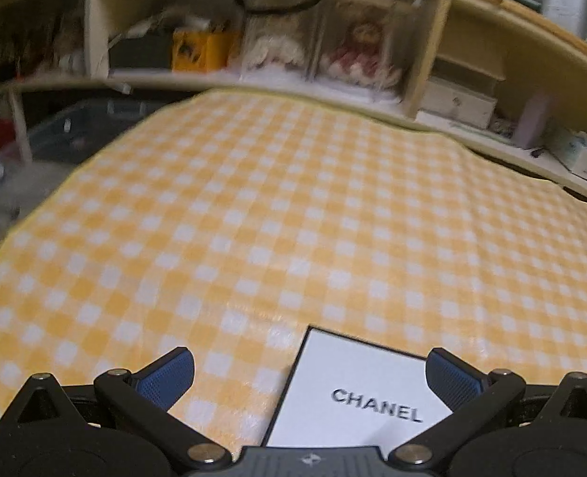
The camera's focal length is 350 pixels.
Prompt: How far from the camera would you say the white box printed CHANEL @ <357, 387> is, in millimetres?
Response: Roughly 194 millimeters.

Prompt: Taking depth into account, what's the distance between the yellow checked cloth @ <287, 207> and the white box printed CHANEL @ <357, 387>, in millimetres?
Response: Roughly 231 millimeters.

Prompt: I wonder if the point at <490, 144> is further away from the camera than the yellow checked cloth @ <287, 207>.
Response: Yes.

Prompt: Taking 290 millimeters as the threshold, is the point at <374, 165> beyond it from the camera?
Response: Yes.

